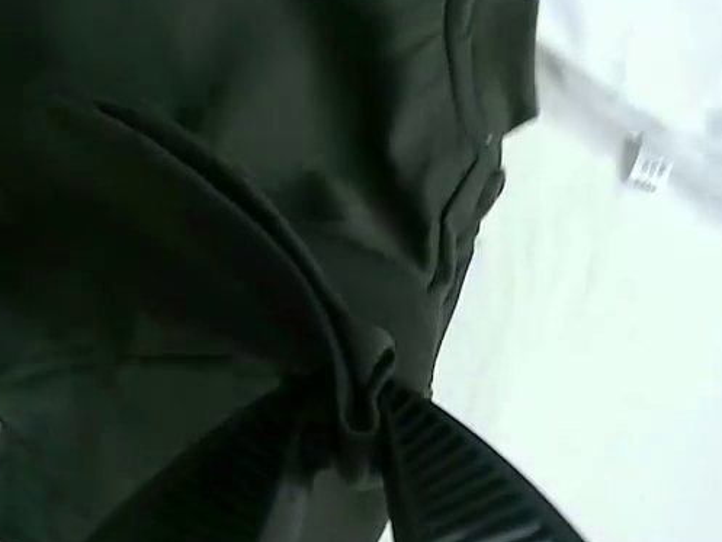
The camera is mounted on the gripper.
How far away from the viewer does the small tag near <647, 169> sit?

Approx. 236 millimeters.

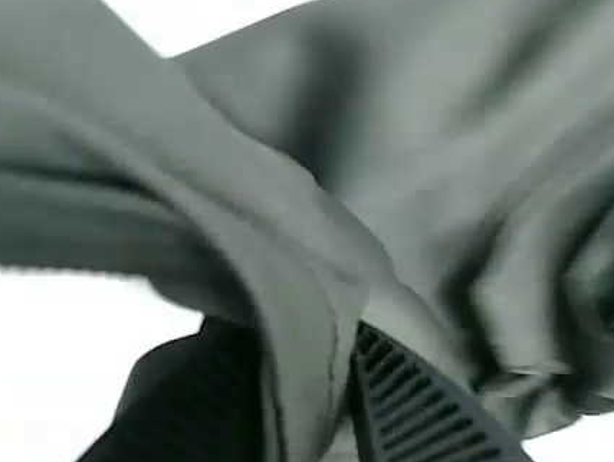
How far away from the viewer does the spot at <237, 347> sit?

Approx. 116 millimeters.

